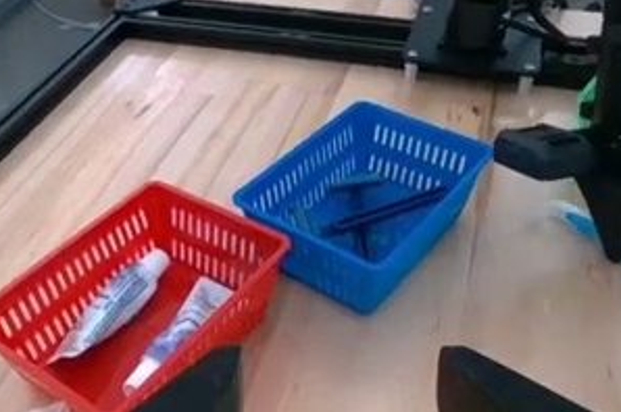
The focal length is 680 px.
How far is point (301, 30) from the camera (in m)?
0.690
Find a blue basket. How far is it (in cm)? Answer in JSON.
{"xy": [371, 142], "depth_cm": 50.7}
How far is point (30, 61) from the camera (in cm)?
247.3
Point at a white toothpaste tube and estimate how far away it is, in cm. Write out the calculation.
Location: (121, 298)
Opposite edges: (61, 359), (165, 254)
Size in pixels = sqrt((165 - 61)^2 + (359 - 254)^2) = 148 px
Real size: about 9.4 cm
Depth = focal length * real size / size in pixels = 680 * 9.4 / 148 = 43.2 cm
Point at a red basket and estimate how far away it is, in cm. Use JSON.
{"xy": [224, 248], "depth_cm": 42.1}
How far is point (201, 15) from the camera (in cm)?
72.9
